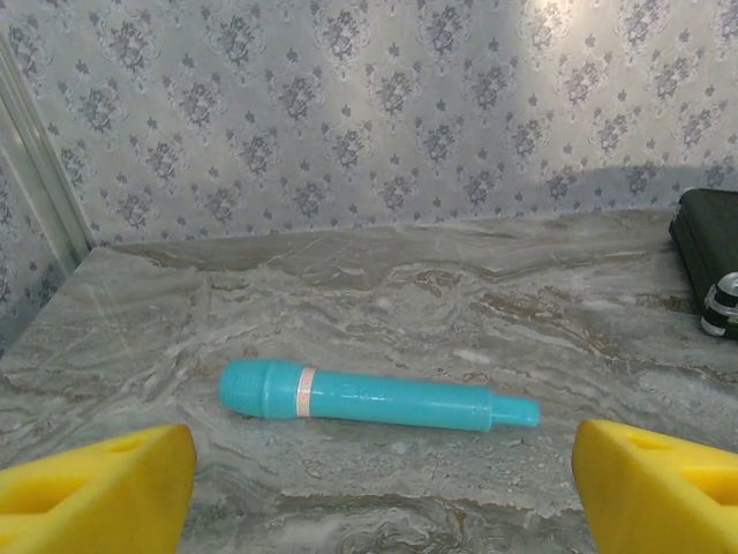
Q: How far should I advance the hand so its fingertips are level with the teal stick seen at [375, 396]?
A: It's 191 millimeters.
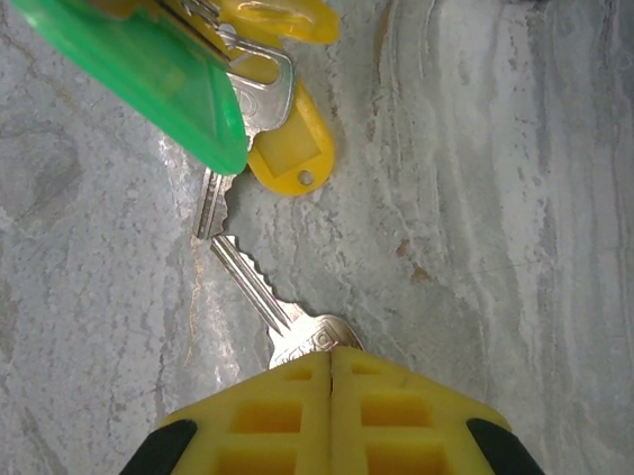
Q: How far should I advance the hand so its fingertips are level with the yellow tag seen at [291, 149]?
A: It's 37 millimeters.
